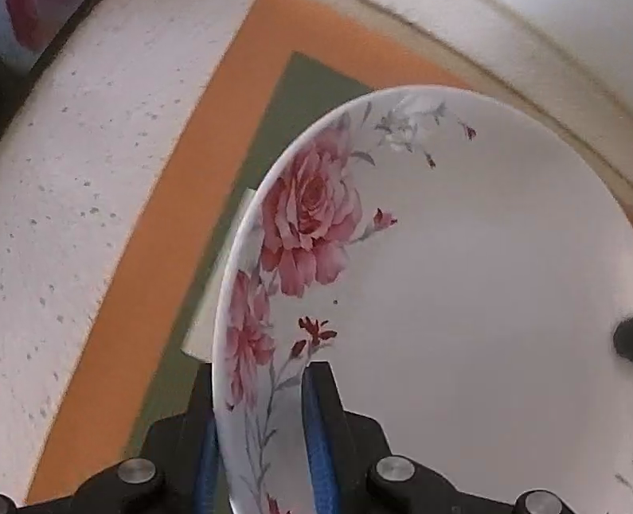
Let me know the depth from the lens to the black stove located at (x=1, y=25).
20.4 cm
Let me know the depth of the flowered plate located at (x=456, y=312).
17.5 cm
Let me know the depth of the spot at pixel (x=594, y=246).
17.2 cm
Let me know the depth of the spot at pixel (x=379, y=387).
15.6 cm
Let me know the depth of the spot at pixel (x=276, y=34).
26.9 cm
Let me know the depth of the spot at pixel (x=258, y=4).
26.9 cm
